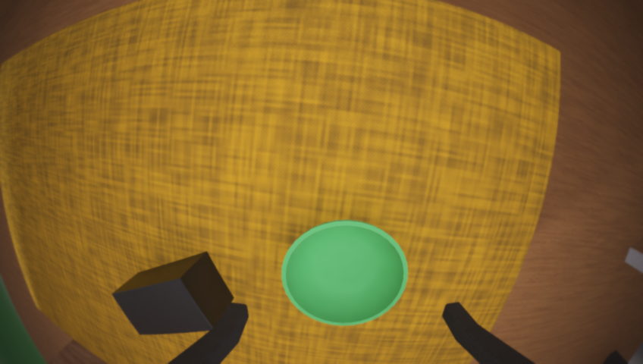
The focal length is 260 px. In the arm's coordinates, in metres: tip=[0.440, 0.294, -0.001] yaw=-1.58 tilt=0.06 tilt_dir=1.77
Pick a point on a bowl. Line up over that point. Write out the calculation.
Bowl: pixel (345, 273)
Going straight down, the gripper lands at: (347, 259)
Gap right in the picture ~ -0.002 m
Gap up in the picture ~ -0.011 m
Picture right, in the arm's axes = (cos(yaw), sin(yaw)) = (cos(-1.58), sin(-1.58)) = (-0.009, -1.000)
Picture up, in the arm's axes = (-sin(yaw), cos(yaw)) = (1.000, -0.009)
Move = gap right * picture right + gap up * picture up = -0.002 * (-0.009, -1.000) + (-0.011) * (1.000, -0.009) = (-0.011, 0.002) m
Target = tip + move = (0.440, 0.294) + (-0.011, 0.002) = (0.429, 0.296) m
Length of the move = sqrt((-0.011)**2 + 0.002**2) = 0.011 m
Lined up before the move (within 0.02 m)? 0.011 < 0.02, so yes
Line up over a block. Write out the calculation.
Block: pixel (175, 298)
Going straight down, the gripper lands at: (347, 259)
Gap right in the picture ~ -0.124 m
Gap up in the picture ~ -0.024 m
Picture right, in the arm's axes = (cos(yaw), sin(yaw)) = (cos(-1.58), sin(-1.58)) = (-0.009, -1.000)
Picture up, in the arm's axes = (-sin(yaw), cos(yaw)) = (1.000, -0.009)
Move = gap right * picture right + gap up * picture up = -0.124 * (-0.009, -1.000) + (-0.024) * (1.000, -0.009) = (-0.023, 0.124) m
Target = tip + move = (0.440, 0.294) + (-0.023, 0.124) = (0.417, 0.418) m
Length of the move = sqrt((-0.023)**2 + 0.124**2) = 0.126 m
Lined up before the move (within 0.02 m)? 0.126 >= 0.02, so no
